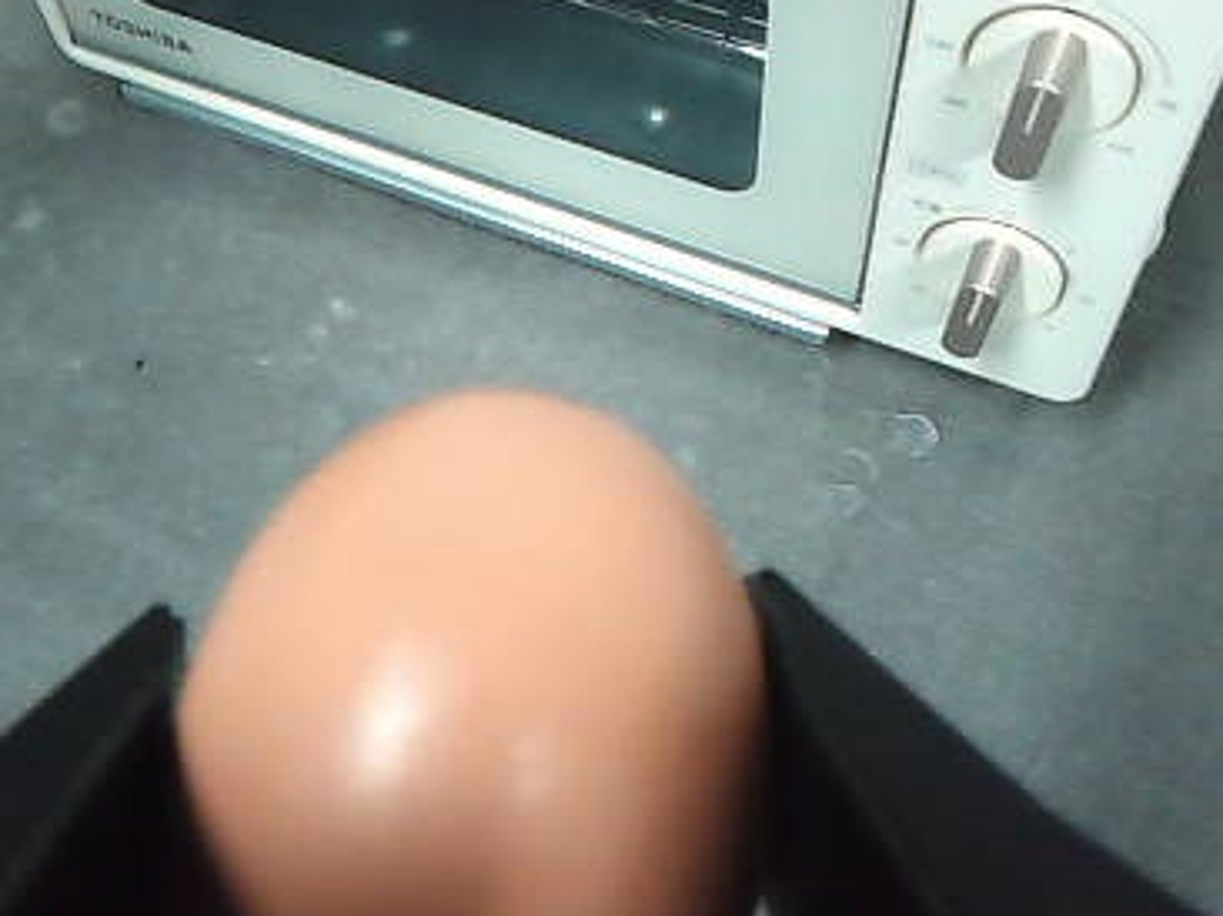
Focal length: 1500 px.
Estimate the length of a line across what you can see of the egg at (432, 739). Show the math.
Real size ≈ 3.8 cm
Edge pixels: (177, 729), (758, 752)
Size in the image = √((758 - 177)² + (752 - 729)²) = 581 px
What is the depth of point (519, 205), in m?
0.48
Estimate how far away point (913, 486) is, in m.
0.44
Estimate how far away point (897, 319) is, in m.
0.43
